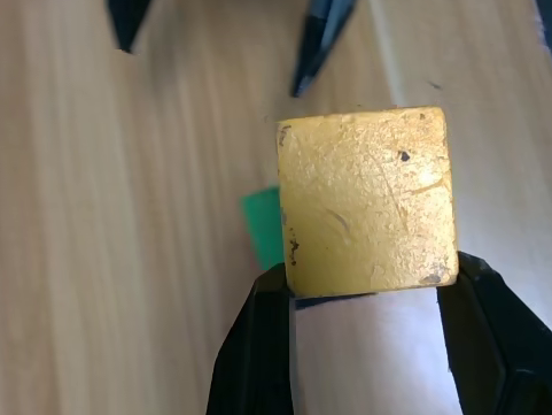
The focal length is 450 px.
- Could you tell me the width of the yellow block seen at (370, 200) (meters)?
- Around 0.036 metres across.
